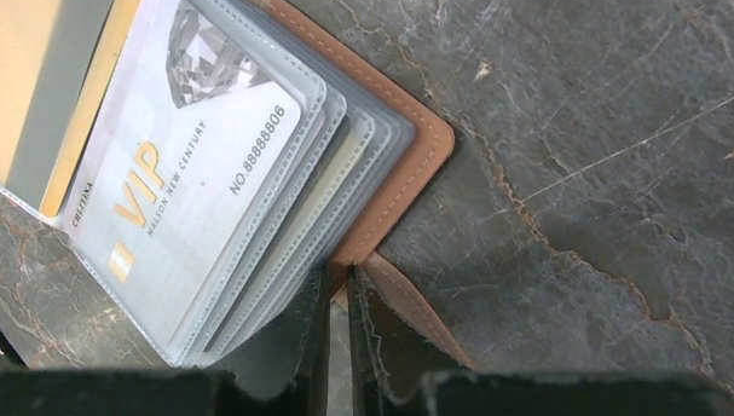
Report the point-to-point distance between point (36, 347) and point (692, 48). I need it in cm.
24.3

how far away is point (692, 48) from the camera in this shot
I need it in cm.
11.2

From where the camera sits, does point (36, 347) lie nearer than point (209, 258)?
no

